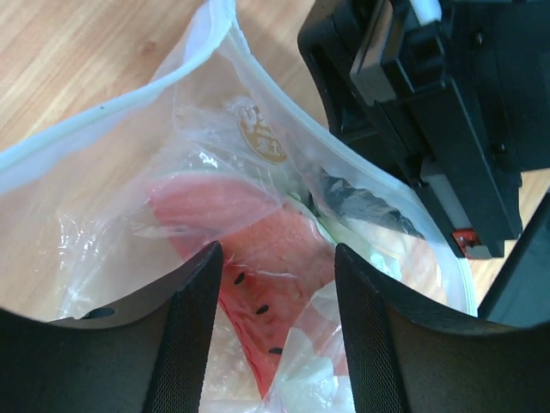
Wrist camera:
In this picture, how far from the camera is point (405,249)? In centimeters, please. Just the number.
21
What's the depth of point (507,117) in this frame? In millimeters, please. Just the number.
81
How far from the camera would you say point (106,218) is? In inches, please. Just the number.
7
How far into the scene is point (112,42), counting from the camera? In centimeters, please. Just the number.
17
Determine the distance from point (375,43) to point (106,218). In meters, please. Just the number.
0.15
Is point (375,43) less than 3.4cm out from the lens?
No
